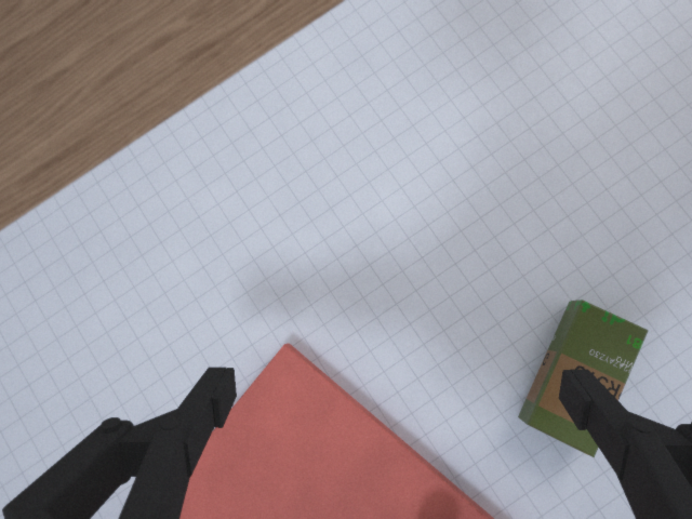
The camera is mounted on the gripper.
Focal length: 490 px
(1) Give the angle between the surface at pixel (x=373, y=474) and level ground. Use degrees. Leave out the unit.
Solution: 0
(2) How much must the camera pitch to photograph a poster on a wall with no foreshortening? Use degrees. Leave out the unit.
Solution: 81
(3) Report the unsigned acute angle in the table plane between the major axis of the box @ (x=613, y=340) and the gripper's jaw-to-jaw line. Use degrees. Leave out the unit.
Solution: 65
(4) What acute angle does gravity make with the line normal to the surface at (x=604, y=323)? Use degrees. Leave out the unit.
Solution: 0
